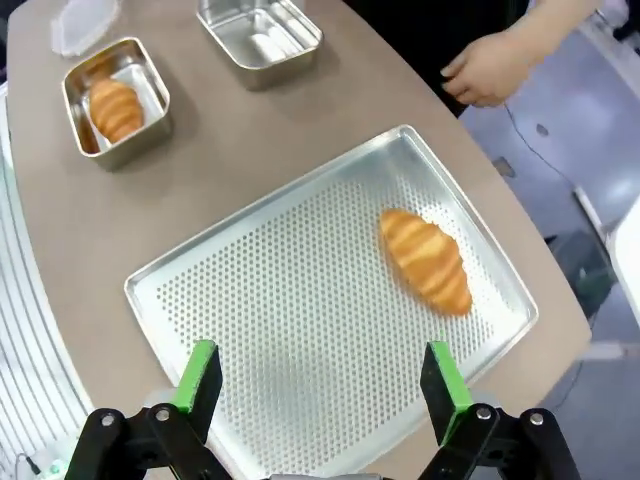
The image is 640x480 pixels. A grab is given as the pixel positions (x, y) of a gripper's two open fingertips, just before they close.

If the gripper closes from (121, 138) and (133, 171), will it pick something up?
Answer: Yes

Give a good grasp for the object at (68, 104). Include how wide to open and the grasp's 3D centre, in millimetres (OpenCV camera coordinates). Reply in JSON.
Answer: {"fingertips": [[66, 129], [91, 113]], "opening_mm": 43, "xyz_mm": [-328, -172, 391]}

